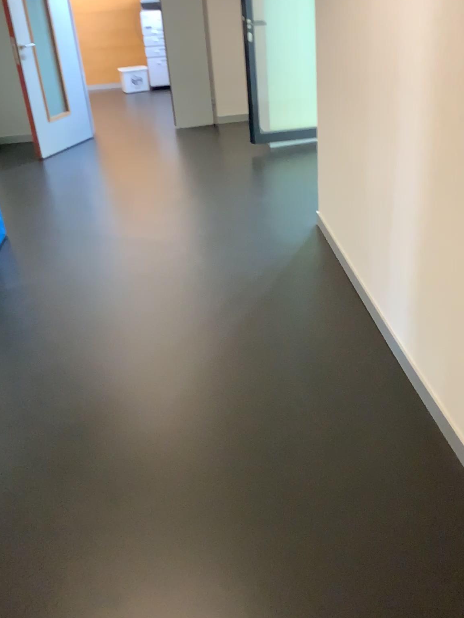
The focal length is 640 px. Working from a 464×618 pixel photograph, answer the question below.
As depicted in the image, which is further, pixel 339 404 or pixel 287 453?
pixel 339 404

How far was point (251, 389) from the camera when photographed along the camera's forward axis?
260 centimetres

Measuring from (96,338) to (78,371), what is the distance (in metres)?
0.28

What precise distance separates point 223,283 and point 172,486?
1506 mm

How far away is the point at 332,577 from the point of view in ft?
5.83

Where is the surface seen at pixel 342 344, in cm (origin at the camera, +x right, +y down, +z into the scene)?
(49, 16, 284)

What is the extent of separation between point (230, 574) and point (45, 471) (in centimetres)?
81

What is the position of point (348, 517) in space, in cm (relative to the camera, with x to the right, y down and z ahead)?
(36, 64, 196)

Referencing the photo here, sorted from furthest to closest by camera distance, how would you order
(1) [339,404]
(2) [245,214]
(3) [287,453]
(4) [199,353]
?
1. (2) [245,214]
2. (4) [199,353]
3. (1) [339,404]
4. (3) [287,453]

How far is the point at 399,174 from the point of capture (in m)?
2.42

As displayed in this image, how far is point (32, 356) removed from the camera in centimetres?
298

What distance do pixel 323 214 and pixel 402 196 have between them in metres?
1.43

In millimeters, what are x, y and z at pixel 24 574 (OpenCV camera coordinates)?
(-603, 771, 1885)

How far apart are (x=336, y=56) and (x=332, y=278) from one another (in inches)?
44.0

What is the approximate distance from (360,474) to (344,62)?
76.6 inches

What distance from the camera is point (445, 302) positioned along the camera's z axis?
6.91 ft

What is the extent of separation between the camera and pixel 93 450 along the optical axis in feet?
7.70

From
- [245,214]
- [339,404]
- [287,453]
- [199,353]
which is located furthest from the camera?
[245,214]

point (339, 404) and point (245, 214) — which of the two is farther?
point (245, 214)

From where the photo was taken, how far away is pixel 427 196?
7.11 ft

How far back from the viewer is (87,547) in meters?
1.95

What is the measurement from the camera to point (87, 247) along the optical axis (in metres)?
4.11
